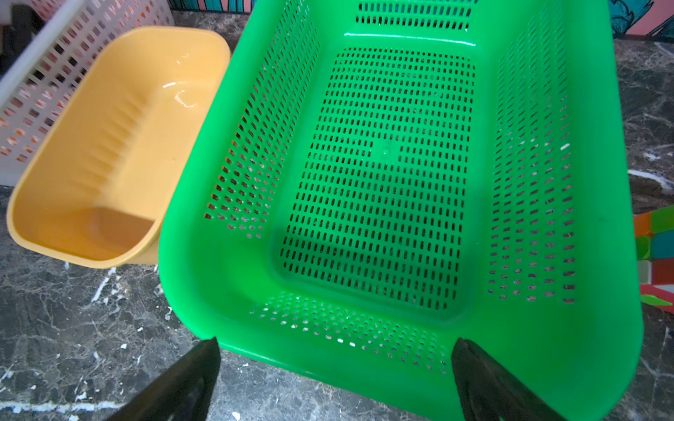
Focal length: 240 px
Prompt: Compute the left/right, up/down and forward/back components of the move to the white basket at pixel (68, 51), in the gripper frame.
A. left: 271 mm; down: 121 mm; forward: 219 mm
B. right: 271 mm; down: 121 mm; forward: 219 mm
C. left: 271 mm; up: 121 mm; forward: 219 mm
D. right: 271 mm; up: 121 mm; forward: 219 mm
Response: C.

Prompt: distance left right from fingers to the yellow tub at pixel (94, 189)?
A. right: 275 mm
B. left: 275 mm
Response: B.

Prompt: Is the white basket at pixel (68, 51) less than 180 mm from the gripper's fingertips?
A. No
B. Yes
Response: A.

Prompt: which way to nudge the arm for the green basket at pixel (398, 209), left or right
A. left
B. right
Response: B.

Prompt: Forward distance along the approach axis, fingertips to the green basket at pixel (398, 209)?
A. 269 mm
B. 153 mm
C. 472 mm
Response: B.

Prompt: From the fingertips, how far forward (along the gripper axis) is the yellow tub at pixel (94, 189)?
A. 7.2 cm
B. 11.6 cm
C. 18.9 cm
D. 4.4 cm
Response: C.

